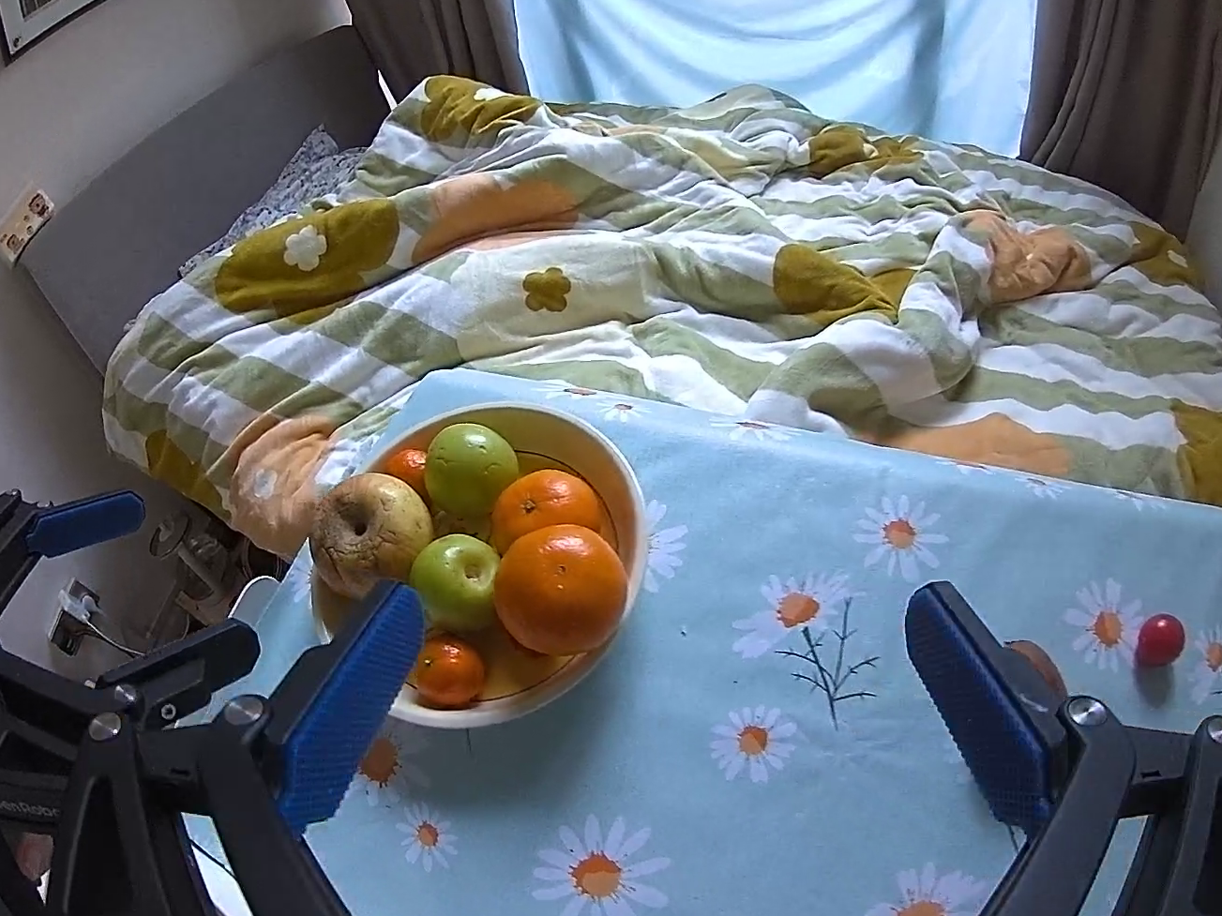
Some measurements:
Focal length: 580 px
1. Which direction must the wrinkled brown apple located at (369, 535) be moved, horizontally, to be centred in the photograph?
Right
2. Is the 6 inches finger gap wide enough to fit the big orange located at (562, 586)?
Yes
3. From the camera's view, to reach the big orange located at (562, 586), which way must the wrinkled brown apple located at (369, 535) travel horizontally?
Right
